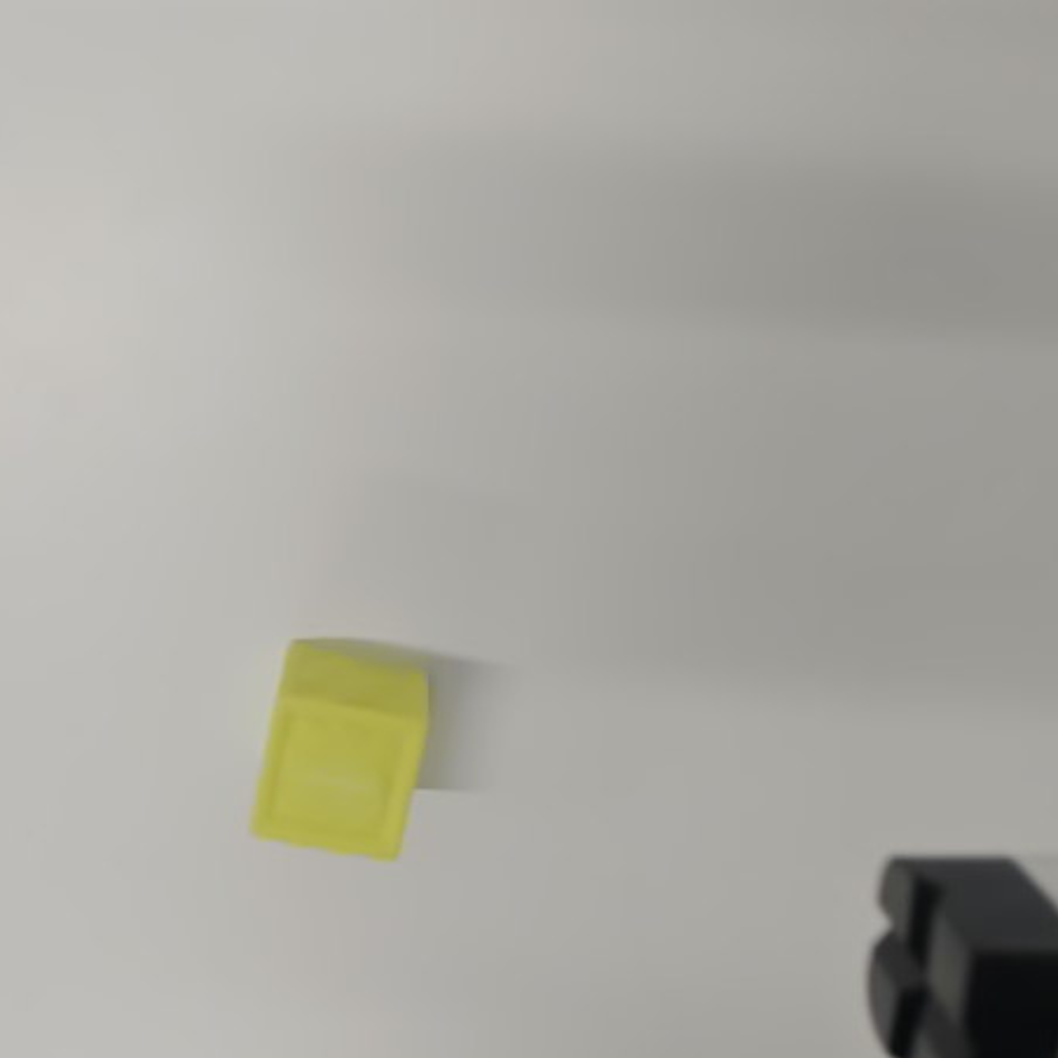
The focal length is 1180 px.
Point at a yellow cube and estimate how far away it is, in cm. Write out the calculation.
Pixel: (347, 738)
Endpoints: (326, 847), (364, 654)
Size in pixels = √((364 - 326)² + (847 - 654)²) = 197 px
Real size ≈ 7.3 cm
Depth = focal length × real size / size in pixels = 1180 × 7.3 / 197 = 43.7 cm
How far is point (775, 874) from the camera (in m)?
0.477
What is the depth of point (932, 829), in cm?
47.1
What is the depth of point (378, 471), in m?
0.435
